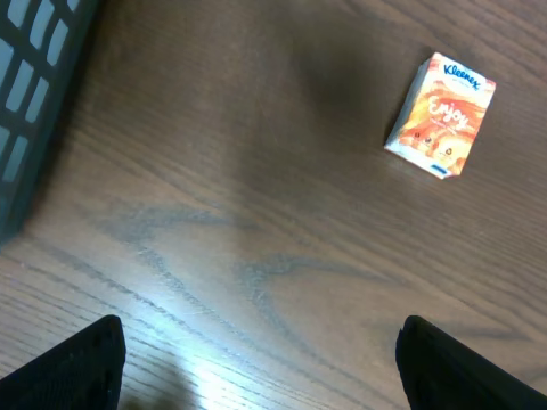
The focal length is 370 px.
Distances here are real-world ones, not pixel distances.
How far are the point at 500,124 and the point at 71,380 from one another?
32.3 cm

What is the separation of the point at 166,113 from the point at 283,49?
0.10m

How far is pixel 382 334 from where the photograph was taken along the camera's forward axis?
268 millimetres

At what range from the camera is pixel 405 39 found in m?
0.29

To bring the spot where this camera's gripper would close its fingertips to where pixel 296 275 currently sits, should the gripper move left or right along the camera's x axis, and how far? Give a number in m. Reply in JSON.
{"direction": "right", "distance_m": 0.021}

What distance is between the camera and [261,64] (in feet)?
0.90

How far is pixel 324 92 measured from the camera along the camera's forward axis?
278mm

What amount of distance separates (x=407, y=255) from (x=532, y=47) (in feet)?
0.64

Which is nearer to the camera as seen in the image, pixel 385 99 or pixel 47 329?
pixel 47 329

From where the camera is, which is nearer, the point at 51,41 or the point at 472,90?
the point at 51,41

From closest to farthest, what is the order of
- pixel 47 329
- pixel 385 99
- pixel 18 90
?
1. pixel 18 90
2. pixel 47 329
3. pixel 385 99

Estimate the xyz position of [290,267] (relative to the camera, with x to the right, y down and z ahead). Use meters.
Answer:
(0.011, 0.044, 0.265)

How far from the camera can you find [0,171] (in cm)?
19.1

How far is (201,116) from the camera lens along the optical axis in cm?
26.7

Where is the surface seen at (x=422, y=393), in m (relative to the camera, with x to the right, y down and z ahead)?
(0.033, 0.043, 0.084)

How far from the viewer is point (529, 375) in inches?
10.89

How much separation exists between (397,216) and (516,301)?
11.0 cm

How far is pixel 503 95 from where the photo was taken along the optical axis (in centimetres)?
29.3

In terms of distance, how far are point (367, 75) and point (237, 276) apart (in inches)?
7.02

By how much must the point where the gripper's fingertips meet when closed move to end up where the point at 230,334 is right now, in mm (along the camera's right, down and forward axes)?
(-26, 56, 162)

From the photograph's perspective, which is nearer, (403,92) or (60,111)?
(60,111)

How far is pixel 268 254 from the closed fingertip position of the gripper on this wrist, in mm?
169

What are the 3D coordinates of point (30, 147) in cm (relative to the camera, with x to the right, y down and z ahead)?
(-14.6, -3.4, 21.5)

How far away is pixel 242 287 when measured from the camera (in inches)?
10.26

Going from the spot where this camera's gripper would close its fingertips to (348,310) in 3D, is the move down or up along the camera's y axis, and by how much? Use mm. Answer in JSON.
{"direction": "down", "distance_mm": 42}

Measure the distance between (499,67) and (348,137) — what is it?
0.446ft

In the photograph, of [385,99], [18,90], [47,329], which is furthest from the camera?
[385,99]
